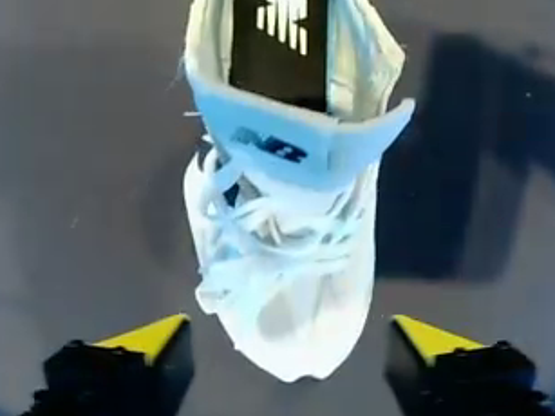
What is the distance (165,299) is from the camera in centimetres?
25.4

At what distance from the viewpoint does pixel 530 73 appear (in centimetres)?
24.2

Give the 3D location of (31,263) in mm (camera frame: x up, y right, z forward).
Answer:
(-45, -188, 246)

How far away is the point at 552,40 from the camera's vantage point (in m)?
0.239

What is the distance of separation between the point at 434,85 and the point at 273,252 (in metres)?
0.170

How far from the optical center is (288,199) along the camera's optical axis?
0.150 m

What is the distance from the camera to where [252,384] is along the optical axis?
267mm

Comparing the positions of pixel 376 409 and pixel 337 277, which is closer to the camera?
pixel 337 277

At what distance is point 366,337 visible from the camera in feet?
0.871

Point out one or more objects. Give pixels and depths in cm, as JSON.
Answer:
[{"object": "shoe", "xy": [284, 225], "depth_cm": 16.1}, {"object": "black insole", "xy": [281, 17], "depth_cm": 19.2}]

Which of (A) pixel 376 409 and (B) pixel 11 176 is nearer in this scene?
(B) pixel 11 176

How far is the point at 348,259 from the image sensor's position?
0.581ft

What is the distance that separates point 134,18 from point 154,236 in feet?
0.490

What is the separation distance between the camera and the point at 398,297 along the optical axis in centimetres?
26.2

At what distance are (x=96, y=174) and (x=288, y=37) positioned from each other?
0.507 ft

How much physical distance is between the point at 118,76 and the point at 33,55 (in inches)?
3.07

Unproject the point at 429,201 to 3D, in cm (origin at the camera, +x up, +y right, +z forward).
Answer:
(0.3, 10.6, 25.3)

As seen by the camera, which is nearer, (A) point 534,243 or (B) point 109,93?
(B) point 109,93
